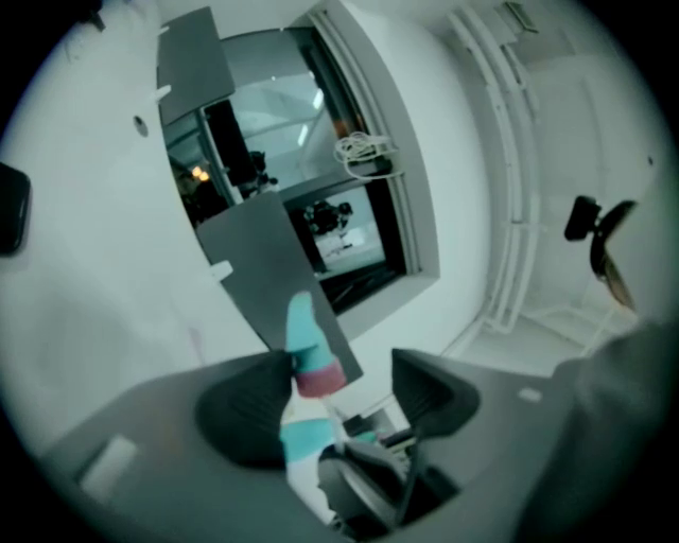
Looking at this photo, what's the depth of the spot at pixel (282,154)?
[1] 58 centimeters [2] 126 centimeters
[2] 126 centimeters
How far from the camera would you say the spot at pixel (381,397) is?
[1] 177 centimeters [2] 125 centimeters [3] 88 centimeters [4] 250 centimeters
[2] 125 centimeters
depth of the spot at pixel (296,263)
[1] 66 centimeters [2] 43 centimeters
[2] 43 centimeters
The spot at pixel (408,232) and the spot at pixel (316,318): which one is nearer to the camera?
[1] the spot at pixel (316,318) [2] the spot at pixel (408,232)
[1] the spot at pixel (316,318)
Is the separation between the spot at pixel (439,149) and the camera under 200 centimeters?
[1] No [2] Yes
[2] Yes
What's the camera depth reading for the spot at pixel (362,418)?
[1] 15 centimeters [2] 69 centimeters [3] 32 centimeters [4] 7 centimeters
[2] 69 centimeters
